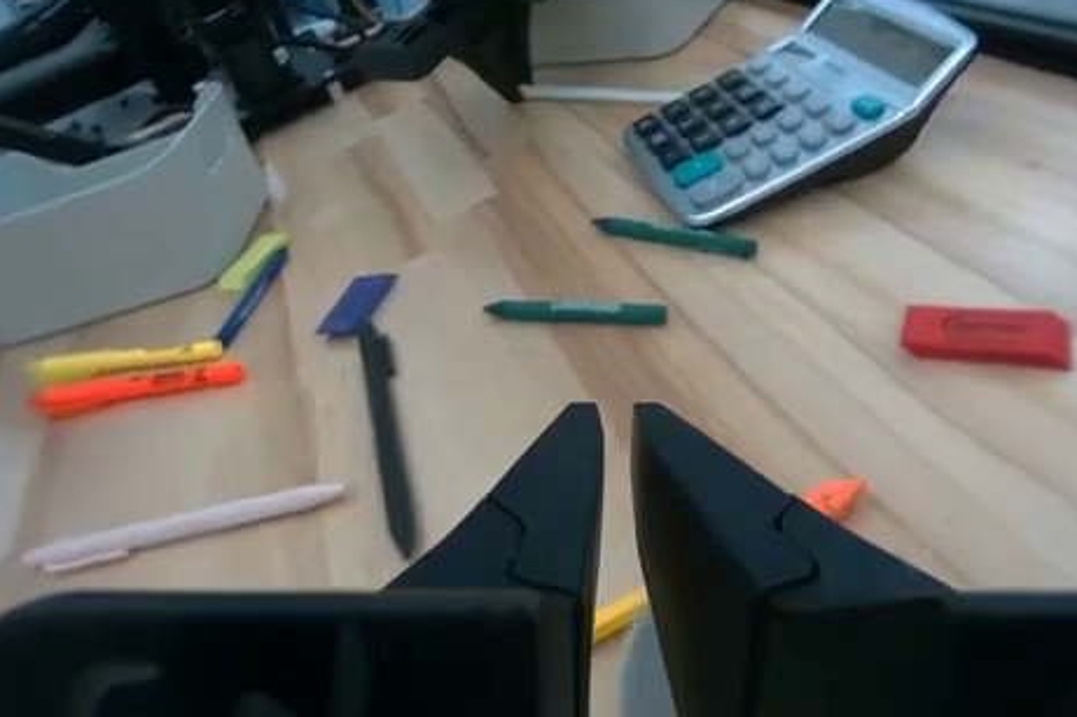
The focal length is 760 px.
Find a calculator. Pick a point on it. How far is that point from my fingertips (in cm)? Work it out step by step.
Where the fingertips would meet: pixel (628, 433), depth ≈ 10.9 cm
Calculator: pixel (809, 117), depth ≈ 35.8 cm
Forward = object depth - fingertip depth = 35.8 - 10.9 = 24.9 cm
Right of the fingertips ≈ 11.0 cm
Down from the fingertips ≈ -10.7 cm
Straight-line distance = √(forward² + right² + down²) = √(24.9² + 11.0² + (-10.7)²) = 29.2 cm
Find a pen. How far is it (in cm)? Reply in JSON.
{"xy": [515, 309], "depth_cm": 34.1}
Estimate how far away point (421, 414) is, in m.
0.314
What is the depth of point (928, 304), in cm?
27.5
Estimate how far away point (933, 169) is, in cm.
33.5
